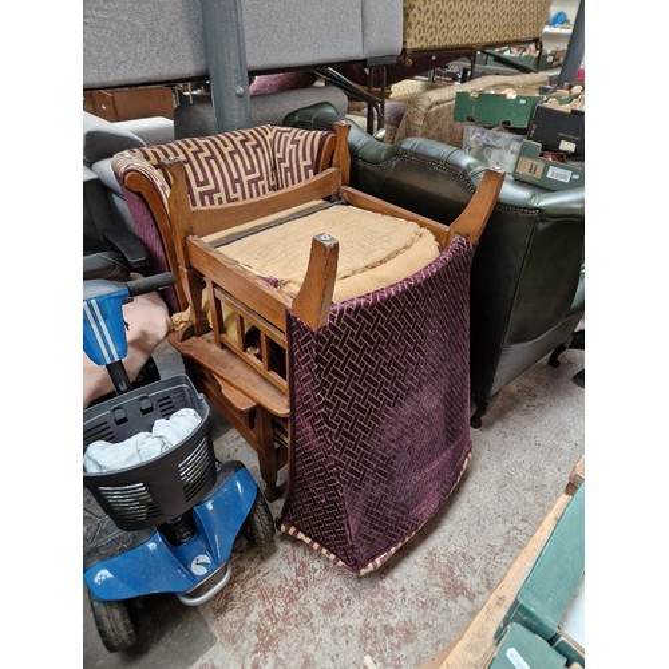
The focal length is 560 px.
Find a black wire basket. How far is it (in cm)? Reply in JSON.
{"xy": [161, 471], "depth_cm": 118.7}
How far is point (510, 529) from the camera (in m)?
1.750
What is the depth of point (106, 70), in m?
1.754
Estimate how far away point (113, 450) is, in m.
1.256
